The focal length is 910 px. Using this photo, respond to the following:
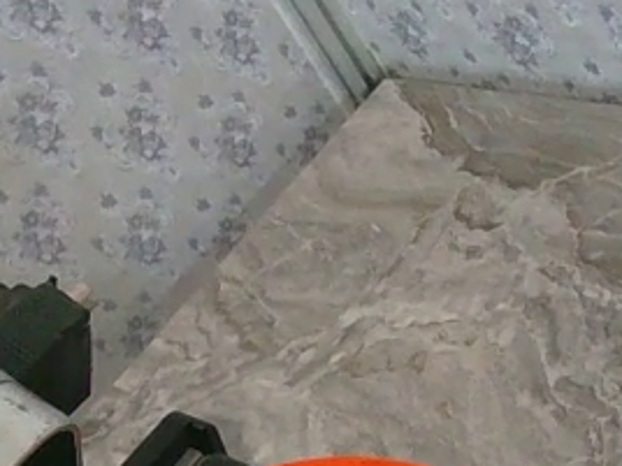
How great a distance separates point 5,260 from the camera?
688mm

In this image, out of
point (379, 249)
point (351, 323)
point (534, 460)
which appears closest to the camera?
point (534, 460)

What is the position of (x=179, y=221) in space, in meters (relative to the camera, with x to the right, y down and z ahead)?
(-0.110, -0.009, 0.770)

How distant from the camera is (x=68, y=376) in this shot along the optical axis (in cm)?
12.6

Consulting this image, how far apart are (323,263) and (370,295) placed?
2.50 inches

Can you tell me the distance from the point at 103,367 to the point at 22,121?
213mm

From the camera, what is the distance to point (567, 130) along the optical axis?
613 millimetres

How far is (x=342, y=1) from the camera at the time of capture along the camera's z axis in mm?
781

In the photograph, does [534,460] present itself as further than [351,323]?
No

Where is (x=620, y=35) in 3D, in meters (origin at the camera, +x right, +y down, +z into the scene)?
(0.197, -0.125, 0.582)

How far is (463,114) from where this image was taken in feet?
2.268

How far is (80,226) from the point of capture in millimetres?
719

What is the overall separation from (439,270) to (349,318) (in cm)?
6.8

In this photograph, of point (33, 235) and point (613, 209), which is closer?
point (613, 209)

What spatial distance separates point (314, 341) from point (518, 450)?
180 millimetres

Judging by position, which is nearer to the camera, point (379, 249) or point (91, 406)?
point (379, 249)

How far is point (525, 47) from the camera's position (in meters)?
0.655

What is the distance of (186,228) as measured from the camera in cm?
77.6

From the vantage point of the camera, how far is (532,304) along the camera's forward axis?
0.520m

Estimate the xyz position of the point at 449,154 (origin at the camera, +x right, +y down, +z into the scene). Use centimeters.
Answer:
(10.1, -5.6, 66.5)

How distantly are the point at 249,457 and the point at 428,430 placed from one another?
12.2cm

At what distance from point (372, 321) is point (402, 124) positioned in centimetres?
20.4

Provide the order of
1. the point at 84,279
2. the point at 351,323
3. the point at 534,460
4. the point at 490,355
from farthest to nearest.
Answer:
the point at 84,279, the point at 351,323, the point at 490,355, the point at 534,460
